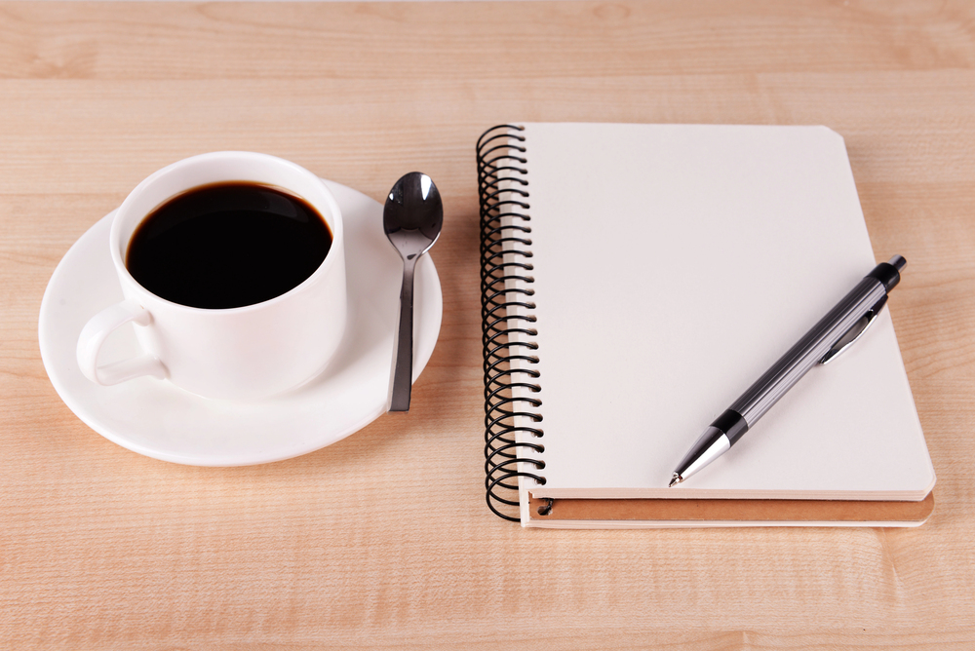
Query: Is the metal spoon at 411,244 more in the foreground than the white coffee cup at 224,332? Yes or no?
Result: No
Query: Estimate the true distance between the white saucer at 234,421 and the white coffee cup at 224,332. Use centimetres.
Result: 4.1 cm
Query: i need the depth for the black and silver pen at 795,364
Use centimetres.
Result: 39.8 cm
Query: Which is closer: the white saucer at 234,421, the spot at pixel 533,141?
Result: The white saucer at 234,421
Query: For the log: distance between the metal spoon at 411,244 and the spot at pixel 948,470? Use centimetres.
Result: 23.2 cm
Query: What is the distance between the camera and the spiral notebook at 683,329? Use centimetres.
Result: 41.3 cm
